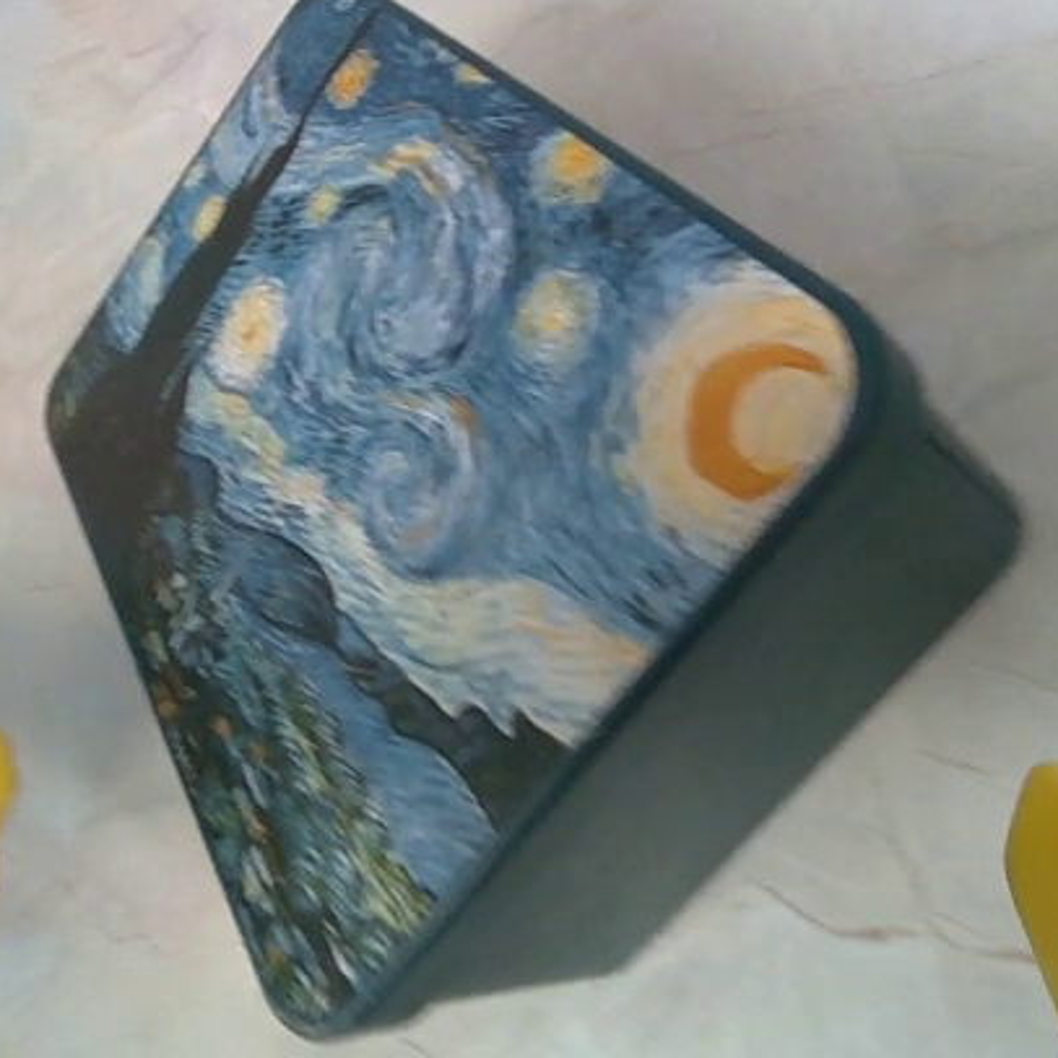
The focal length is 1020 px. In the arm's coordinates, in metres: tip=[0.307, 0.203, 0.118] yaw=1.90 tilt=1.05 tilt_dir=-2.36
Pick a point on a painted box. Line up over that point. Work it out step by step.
Painted box: at (466, 539)
Where the gripper would land: (884, 858)
Gap right in the image ≈ -0.029 m
Gap up in the image ≈ 0.042 m
Image right, in the arm's axes = (cos(yaw), sin(yaw)) = (cos(1.90), sin(1.90)) = (-0.323, 0.946)
Image up, in the arm's axes = (-sin(yaw), cos(yaw)) = (-0.946, -0.323)
Move = gap right · image right + gap up · image up = -0.029 · (-0.323, 0.946) + 0.042 · (-0.946, -0.323) = (-0.030, -0.041) m
Target = tip + move = (0.307, 0.203) + (-0.030, -0.041) = (0.277, 0.162) m
Length of the move = √((-0.030)² + (-0.041)²) = 0.051 m
Already lined up (within 0.02 m)? 0.051 ≥ 0.02, so no
